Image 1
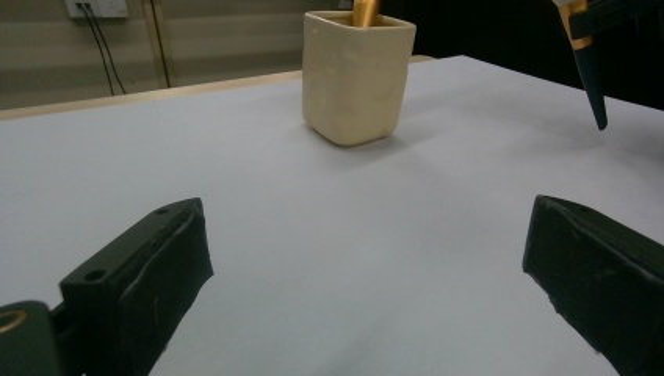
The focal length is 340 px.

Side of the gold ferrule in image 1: right.
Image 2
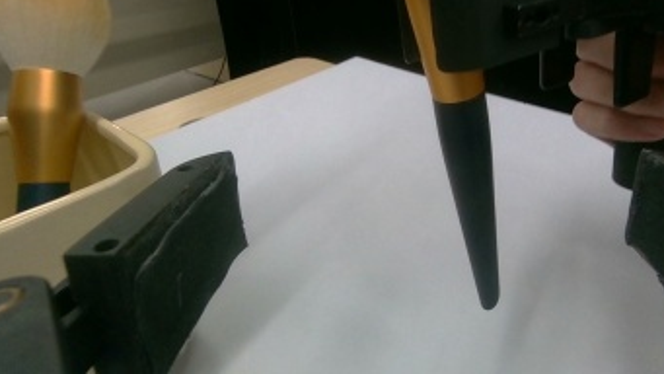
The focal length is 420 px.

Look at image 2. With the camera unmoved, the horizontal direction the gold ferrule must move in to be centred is right.
